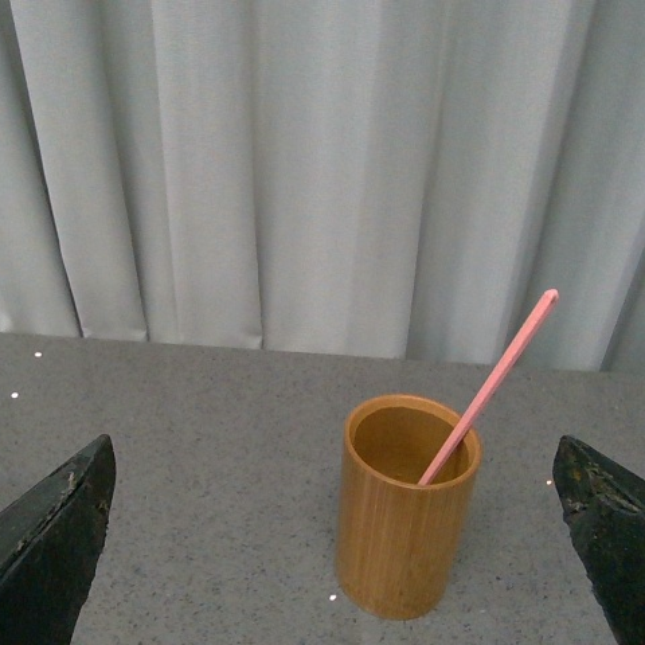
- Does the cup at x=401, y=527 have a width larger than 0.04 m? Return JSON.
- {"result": true}
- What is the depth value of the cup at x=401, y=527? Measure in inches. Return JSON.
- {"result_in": 12.2}
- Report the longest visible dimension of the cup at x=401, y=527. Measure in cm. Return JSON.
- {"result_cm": 14.8}
